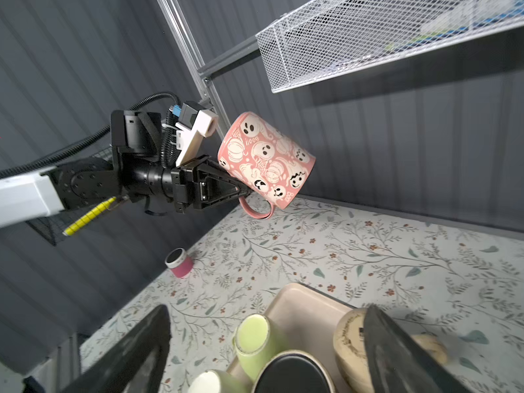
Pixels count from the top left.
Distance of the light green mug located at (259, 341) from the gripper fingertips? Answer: That's about 0.268 m.
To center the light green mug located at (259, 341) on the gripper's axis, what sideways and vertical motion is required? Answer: Move the gripper 0.015 m left and 0.233 m down.
